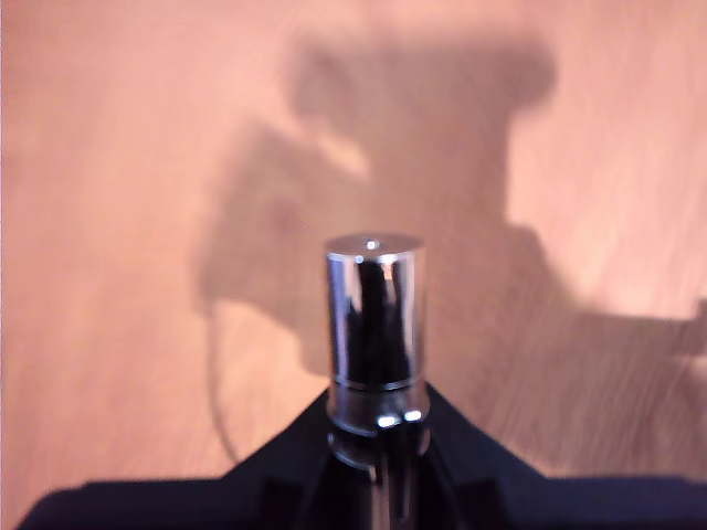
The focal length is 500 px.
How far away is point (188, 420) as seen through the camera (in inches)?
9.13

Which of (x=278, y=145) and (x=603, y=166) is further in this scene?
(x=278, y=145)

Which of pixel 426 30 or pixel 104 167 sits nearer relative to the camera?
pixel 426 30

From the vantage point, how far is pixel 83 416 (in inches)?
10.05

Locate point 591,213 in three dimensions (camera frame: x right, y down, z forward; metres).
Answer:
(0.072, -0.020, 0.161)

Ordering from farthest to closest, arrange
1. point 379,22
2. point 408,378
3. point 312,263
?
point 312,263, point 379,22, point 408,378

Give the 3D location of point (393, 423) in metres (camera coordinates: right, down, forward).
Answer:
(0.005, 0.024, 0.082)

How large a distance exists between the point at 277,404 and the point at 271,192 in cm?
8.9

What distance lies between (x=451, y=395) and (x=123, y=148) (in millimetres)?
176

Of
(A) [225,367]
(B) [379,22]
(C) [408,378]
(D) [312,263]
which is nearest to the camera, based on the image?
(C) [408,378]

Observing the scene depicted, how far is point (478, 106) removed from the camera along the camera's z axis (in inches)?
6.65

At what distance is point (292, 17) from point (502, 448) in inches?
6.71

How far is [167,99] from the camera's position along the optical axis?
0.694 feet

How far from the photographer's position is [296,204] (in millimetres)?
197

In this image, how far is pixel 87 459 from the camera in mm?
259

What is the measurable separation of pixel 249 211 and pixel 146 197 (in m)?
0.05

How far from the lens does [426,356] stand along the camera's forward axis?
7.34 inches

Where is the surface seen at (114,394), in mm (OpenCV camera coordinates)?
(-123, 58, 246)

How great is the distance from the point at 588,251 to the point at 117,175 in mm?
197

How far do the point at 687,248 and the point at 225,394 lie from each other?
0.18 metres

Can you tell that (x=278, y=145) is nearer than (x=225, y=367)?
Yes

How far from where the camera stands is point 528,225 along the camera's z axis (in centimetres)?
16.8

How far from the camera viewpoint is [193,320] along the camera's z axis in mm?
222
